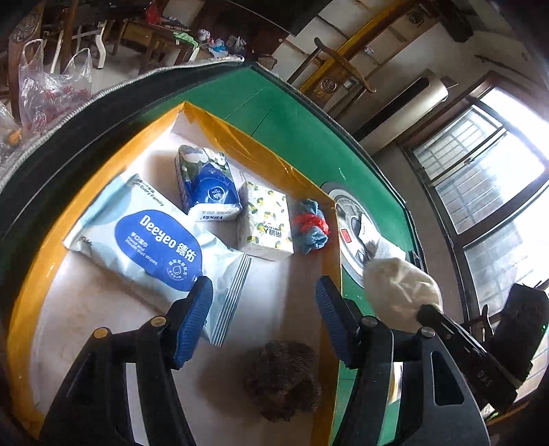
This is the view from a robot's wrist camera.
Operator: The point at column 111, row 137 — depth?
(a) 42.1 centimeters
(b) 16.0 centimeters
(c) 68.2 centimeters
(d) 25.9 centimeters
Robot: (b) 16.0 centimeters
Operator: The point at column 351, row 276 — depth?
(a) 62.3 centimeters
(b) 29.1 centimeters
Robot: (b) 29.1 centimeters
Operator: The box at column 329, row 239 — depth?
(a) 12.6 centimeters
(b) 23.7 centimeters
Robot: (b) 23.7 centimeters
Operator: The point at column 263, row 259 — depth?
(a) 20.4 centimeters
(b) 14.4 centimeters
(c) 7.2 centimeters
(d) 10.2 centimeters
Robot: (a) 20.4 centimeters
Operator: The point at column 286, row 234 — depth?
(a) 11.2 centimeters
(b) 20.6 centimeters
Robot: (b) 20.6 centimeters
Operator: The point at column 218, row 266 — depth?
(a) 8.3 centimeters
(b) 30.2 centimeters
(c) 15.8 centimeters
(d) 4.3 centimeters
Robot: (c) 15.8 centimeters
